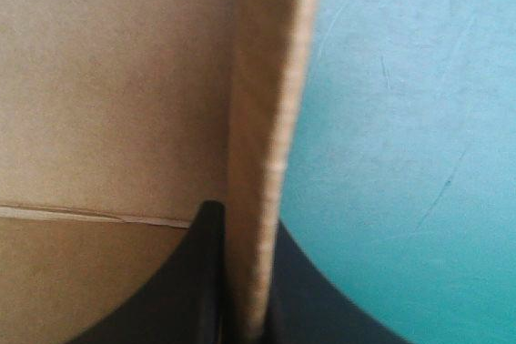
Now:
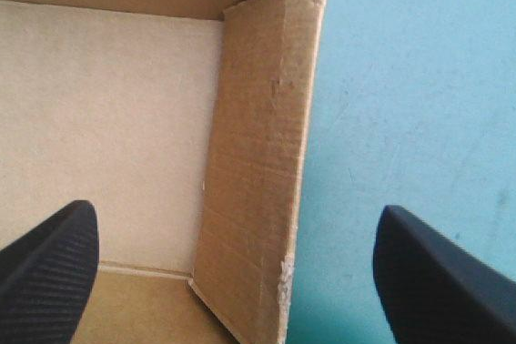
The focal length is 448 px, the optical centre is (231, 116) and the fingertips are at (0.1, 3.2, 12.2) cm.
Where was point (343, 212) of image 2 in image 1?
[365, 130]
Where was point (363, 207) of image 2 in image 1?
[398, 121]
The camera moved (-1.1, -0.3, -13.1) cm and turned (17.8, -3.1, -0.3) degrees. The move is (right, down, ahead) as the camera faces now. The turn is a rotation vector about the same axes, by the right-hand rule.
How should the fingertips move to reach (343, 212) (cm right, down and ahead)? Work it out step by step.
In image 1: (365, 130)
Lens distortion: small
Without the rotation = (365, 130) rotated by (-17.8, 3.1, 0.3) degrees = (401, 278)
Disparity in y = 278 − 212 = 66 px
Pixels from centre = 278 − 116 = 162 px
Depth = (focal length × move down − pixels from centre × move ahead) ÷ disparity = (448 × (-0.3) − 162 × (-13.1)) ÷ 66 = (-134.4 − (-2122.2)) ÷ 66 = 1987.8 ÷ 66 = 30.1 cm
Right of the camera = (x − centre x) × depth ÷ focal length = (343 − 231) × 30.1 ÷ 448 = 7.5 cm
Down from the camera = (y − centre y) × depth ÷ focal length = (212 − 116) × 30.1 ÷ 448 = 6.5 cm
From the fingertips = (right, down, depth) − fingertips = (7.5, 6.5, 30.1) − (0.1, 3.2, 12.2) = (7.4, 3.3, 17.9) cm
Would closing now pinch that exact spot? no
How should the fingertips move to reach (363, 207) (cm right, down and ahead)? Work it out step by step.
In image 1: (398, 121)
Lens distortion: small
Without the rotation = (398, 121) rotated by (-17.8, 3.1, 0.3) degrees = (436, 268)
Disparity in x = 436 − 363 = 73 px
Pixels from centre = 436 − 231 = 205 px
Depth = (focal length × move right − pixels from centre × move ahead) ÷ disparity = (448 × (-1.1) − 205 × (-13.1)) ÷ 73 = (-492.8 − (-2685.5)) ÷ 73 = 2192.7 ÷ 73 = 30.0 cm
Right of the camera = (x − centre x) × depth ÷ focal length = (363 − 231) × 30.0 ÷ 448 = 8.8 cm
Down from the camera = (y − centre y) × depth ÷ focal length = (207 − 116) × 30.0 ÷ 448 = 6.1 cm
From the fingertips = (right, down, depth) − fingertips = (8.8, 6.1, 30.0) − (0.1, 3.2, 12.2) = (8.7, 2.9, 17.8) cm
Would closing now pinch that exact spot? no
